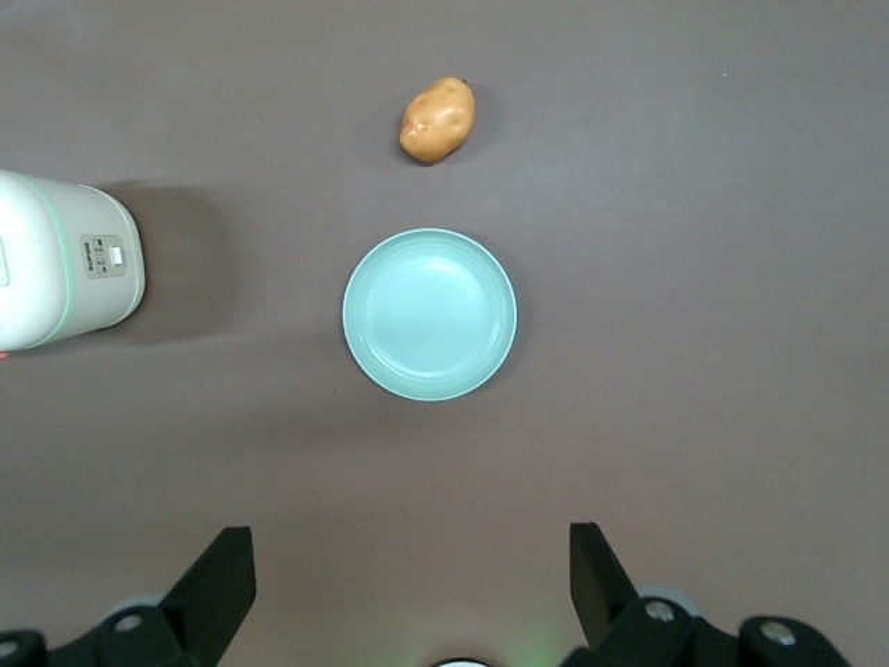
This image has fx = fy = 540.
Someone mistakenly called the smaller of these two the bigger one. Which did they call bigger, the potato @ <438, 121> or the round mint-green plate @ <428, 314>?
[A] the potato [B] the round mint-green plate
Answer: [A] the potato
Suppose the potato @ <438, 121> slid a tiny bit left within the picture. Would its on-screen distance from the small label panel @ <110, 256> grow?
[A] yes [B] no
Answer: [B] no
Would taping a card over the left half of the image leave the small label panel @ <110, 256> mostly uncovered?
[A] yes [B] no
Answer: [B] no
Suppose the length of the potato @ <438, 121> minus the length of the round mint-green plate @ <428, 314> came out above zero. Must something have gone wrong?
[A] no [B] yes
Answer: [B] yes
